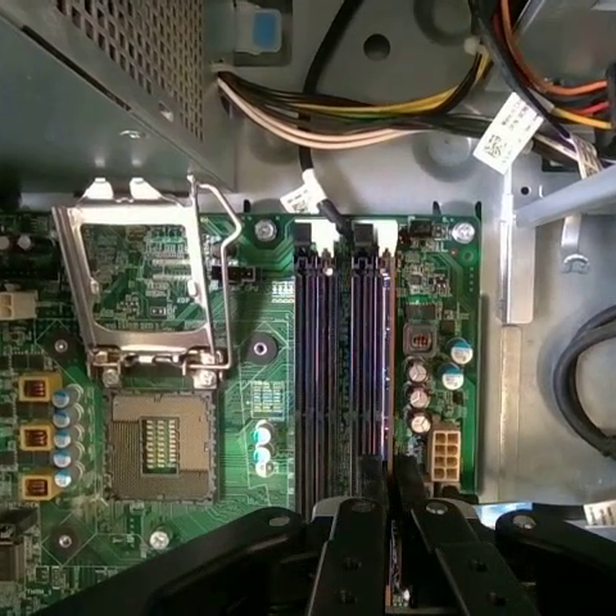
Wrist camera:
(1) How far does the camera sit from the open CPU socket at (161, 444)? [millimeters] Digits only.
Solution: 189
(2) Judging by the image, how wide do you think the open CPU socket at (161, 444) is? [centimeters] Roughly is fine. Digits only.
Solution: 4
